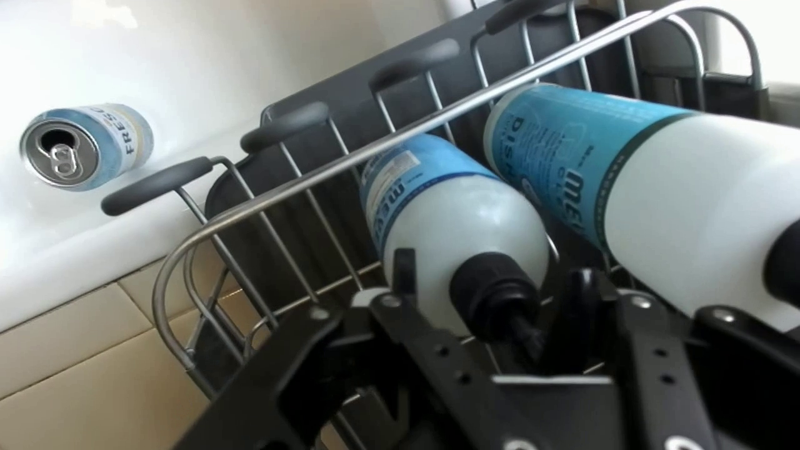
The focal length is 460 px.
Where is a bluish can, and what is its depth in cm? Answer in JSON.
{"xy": [87, 142], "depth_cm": 35.6}
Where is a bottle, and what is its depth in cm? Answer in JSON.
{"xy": [667, 180], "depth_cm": 14.6}
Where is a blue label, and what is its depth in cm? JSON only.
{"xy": [426, 161], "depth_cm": 20.1}
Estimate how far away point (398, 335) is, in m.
0.104
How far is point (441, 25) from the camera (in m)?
0.286
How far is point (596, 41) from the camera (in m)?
0.211
